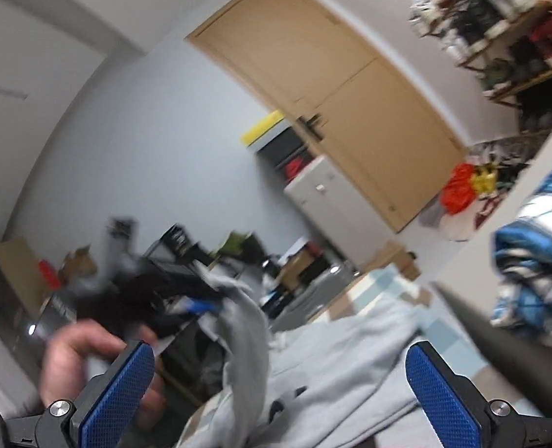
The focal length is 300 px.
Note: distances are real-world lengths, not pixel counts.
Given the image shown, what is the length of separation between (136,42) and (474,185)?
230.0cm

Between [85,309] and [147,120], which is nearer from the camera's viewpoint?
[85,309]

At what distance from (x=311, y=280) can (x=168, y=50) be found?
6.280 feet

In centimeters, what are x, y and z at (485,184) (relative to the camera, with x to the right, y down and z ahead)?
(102.9, -22.6, 123.0)

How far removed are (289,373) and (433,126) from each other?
77.28 inches

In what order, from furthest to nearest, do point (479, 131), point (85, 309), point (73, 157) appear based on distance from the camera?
1. point (73, 157)
2. point (479, 131)
3. point (85, 309)

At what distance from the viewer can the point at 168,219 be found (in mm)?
2009

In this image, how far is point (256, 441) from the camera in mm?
335

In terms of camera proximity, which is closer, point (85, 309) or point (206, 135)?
point (85, 309)

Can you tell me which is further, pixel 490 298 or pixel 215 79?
pixel 215 79

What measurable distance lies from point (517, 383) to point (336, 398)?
226 mm

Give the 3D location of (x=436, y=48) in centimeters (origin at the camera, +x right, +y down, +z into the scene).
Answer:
(88.5, -101.9, 132.3)

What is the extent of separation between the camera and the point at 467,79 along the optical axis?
1.309 metres

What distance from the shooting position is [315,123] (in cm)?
188.4

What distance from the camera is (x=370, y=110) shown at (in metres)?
1.846

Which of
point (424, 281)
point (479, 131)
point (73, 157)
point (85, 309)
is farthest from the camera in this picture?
point (73, 157)

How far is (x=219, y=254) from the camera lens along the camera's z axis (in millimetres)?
1650

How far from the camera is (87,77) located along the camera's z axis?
1.894 m

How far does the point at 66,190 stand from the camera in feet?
6.768

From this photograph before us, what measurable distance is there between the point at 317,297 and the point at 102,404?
1.241 m

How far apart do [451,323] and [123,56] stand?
2.594 m

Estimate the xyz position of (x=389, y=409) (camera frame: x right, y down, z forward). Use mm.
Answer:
(114, 181, 244)

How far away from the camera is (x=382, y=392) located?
0.275m
